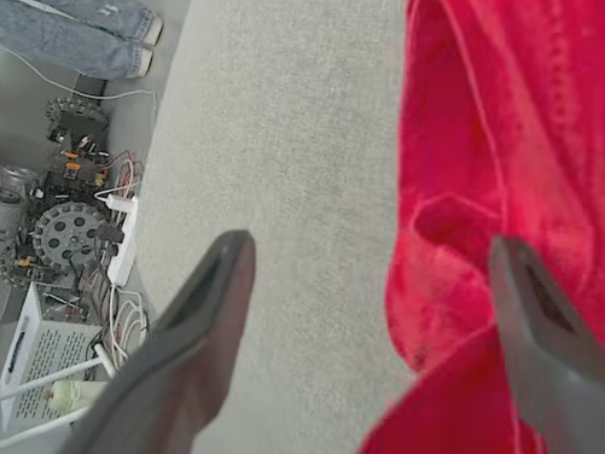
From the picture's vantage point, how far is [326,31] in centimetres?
25.0

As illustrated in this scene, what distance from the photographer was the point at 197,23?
39.3 cm

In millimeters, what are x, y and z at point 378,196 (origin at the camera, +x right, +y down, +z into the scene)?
(27, -11, 206)

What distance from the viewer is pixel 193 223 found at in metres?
0.344

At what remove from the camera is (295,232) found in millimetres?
251

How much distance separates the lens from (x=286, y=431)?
0.244 m

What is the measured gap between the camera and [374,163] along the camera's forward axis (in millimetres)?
210

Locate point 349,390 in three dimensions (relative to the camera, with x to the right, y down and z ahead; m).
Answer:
(0.017, 0.057, 0.211)

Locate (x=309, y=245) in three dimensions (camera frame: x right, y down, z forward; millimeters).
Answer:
(3, 7, 241)

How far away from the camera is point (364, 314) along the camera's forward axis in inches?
8.11

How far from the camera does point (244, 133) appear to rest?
304 millimetres

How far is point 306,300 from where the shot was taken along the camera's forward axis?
0.238 m
